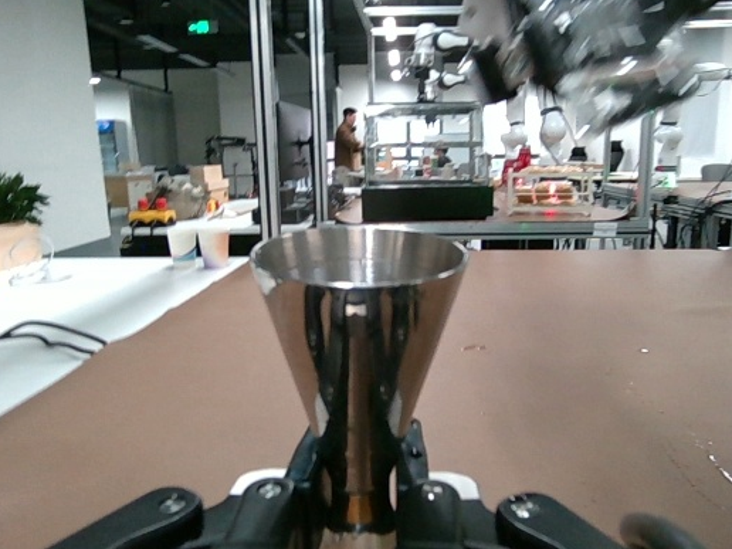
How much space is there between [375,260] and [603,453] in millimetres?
385

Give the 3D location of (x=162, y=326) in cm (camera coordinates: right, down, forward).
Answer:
(-29.5, 7.6, 81.9)

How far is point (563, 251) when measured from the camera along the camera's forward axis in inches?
51.43

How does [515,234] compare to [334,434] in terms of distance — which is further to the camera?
[515,234]

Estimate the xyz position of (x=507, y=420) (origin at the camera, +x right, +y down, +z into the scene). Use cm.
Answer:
(12.9, 13.3, 49.6)

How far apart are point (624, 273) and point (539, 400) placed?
25.28 inches

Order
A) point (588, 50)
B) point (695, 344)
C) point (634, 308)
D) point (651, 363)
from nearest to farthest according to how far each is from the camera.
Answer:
point (588, 50) < point (651, 363) < point (695, 344) < point (634, 308)

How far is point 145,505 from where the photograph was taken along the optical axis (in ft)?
0.378

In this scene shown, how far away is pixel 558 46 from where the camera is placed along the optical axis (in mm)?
337

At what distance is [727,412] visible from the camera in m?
0.490

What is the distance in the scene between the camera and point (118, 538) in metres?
0.104

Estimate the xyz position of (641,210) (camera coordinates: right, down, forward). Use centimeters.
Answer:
(98.9, -22.9, 190.4)

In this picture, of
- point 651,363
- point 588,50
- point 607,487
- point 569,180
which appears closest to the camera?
point 588,50

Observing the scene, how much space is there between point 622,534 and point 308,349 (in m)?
0.326

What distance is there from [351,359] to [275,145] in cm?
130.7

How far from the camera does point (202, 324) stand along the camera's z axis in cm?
82.0

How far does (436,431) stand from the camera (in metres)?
0.482

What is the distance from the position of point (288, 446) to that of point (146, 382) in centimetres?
23.0

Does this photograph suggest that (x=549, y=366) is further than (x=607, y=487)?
Yes

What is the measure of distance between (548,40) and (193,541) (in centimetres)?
33.9

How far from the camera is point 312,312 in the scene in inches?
3.98

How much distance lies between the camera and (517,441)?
45.9 centimetres

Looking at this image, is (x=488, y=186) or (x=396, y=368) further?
(x=488, y=186)
